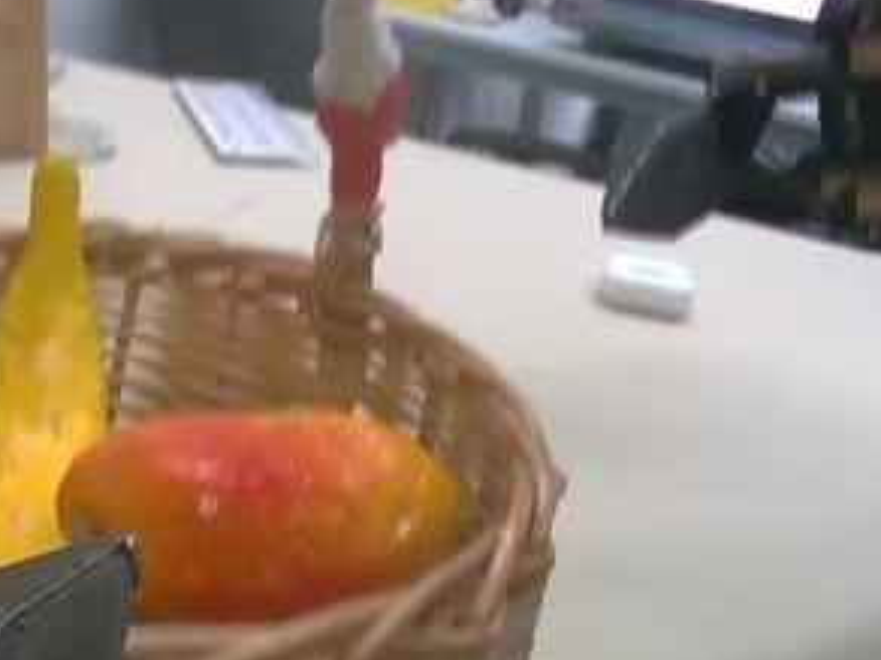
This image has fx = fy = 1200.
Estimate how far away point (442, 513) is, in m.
0.260
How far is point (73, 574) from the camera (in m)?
0.089
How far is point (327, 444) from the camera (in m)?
0.242
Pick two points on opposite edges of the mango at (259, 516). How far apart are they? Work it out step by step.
True size ≈ 8.7 cm
Edge pixels: (62, 522), (466, 510)
Apparent size = √((466 − 62)² + (522 − 510)²) = 404 px
